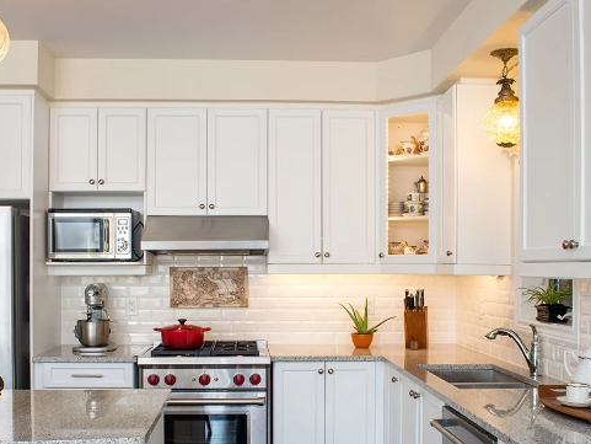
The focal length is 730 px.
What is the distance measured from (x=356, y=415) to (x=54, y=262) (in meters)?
2.04

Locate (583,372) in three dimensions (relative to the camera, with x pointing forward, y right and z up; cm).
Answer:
(251, 100, -52)

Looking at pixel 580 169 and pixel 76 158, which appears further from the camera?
pixel 76 158

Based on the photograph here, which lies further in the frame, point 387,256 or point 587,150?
point 387,256

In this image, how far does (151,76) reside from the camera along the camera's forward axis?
14.8 ft

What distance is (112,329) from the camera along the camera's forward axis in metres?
4.80

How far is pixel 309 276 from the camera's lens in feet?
15.9

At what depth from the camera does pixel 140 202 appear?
15.9ft

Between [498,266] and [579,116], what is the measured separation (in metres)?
1.71

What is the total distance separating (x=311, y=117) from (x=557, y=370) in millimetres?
2163

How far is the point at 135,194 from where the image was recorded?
15.4ft

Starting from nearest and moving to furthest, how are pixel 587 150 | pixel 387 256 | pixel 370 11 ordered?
pixel 587 150
pixel 370 11
pixel 387 256

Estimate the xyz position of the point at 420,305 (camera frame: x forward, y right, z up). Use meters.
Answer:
(4.53, 0.78, -0.52)

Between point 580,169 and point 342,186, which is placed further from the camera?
point 342,186

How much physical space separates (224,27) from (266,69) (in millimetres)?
661

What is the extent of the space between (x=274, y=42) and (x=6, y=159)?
5.59 ft

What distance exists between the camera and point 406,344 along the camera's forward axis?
457 centimetres

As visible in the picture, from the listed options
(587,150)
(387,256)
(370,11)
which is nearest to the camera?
(587,150)

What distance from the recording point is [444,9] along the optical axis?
11.8 ft

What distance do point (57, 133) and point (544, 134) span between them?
3.07m

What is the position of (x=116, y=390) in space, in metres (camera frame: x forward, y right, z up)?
(3.02, -0.74, -0.70)

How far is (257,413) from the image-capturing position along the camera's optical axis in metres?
4.09

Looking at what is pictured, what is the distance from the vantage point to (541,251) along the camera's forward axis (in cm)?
261
